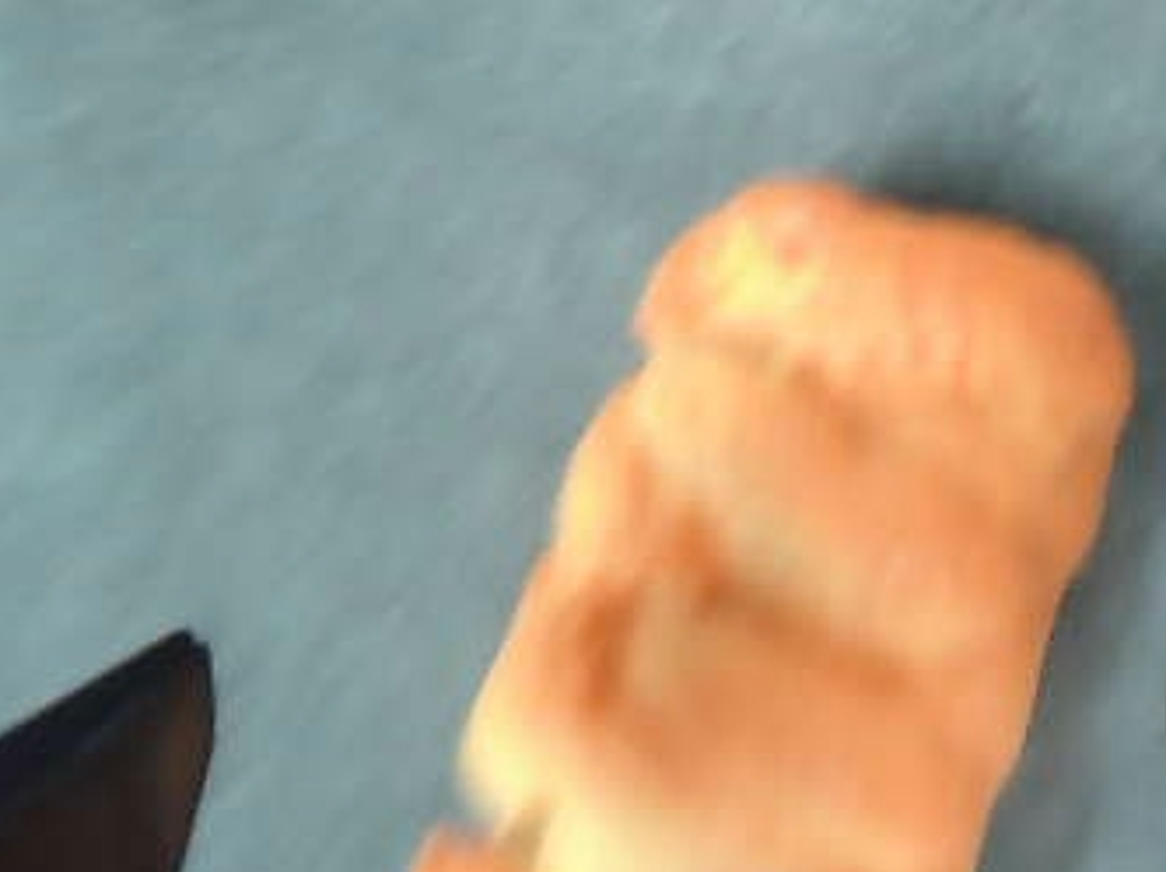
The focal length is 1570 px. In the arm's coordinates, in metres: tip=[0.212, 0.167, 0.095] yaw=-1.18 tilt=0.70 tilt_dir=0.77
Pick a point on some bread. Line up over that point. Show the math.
Bread: pixel (765, 639)
Where the gripper would land: (808, 693)
Error right in the image ≈ -0.004 m
Error up in the image ≈ 0.005 m
Image right, in the arm's axes = (cos(yaw), sin(yaw)) = (cos(-1.18), sin(-1.18)) = (0.381, -0.925)
Image up, in the arm's axes = (-sin(yaw), cos(yaw)) = (0.925, 0.381)
Move = error right × image right + error up × image up = -0.004 × (0.381, -0.925) + 0.005 × (0.925, 0.381) = (0.003, 0.006) m
New position = tip + move = (0.212, 0.167) + (0.003, 0.006) = (0.215, 0.173) m
Distance to move = √(0.003² + 0.006²) = 0.007 m
Already lined up (within 0.02 m)? 0.007 < 0.02, so yes
